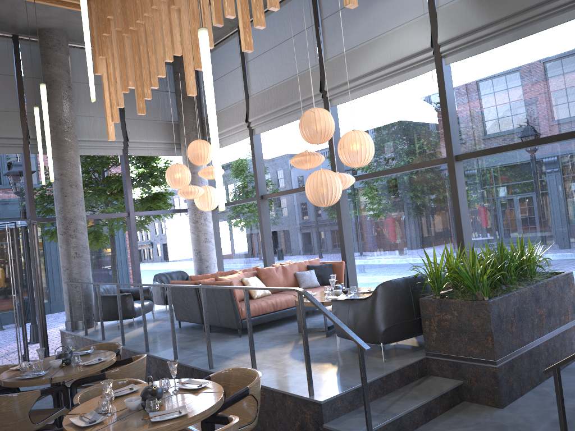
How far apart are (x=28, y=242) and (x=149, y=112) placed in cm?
423

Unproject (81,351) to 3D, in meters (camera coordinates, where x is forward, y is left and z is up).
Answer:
(5.90, 2.45, -1.61)

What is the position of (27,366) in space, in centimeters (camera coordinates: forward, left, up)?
(498, 260, -151)

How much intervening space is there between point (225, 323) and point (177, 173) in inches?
135

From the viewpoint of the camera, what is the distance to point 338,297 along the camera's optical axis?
5073 millimetres

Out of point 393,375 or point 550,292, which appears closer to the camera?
point 393,375

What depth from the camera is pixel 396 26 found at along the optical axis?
6.89 m

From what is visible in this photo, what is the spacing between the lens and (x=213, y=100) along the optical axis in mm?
2757

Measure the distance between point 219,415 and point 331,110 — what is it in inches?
224

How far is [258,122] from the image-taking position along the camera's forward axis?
368 inches

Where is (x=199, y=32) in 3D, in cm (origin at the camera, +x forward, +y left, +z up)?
(276, 49, 101)

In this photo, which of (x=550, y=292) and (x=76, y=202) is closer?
(x=550, y=292)

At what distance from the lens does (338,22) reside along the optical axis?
25.3ft

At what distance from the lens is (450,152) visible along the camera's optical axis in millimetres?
6373

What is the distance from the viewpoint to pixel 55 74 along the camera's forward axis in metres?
8.82

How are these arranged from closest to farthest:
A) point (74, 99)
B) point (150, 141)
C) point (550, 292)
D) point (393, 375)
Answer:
point (393, 375) → point (550, 292) → point (74, 99) → point (150, 141)

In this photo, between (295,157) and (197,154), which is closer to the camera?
(295,157)

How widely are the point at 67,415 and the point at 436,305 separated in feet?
10.3

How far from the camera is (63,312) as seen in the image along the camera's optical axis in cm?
1661

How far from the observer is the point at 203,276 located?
24.4ft

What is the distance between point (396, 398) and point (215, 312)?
326cm

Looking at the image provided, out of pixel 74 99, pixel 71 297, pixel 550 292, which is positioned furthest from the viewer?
pixel 74 99

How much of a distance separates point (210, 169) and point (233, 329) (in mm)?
3005
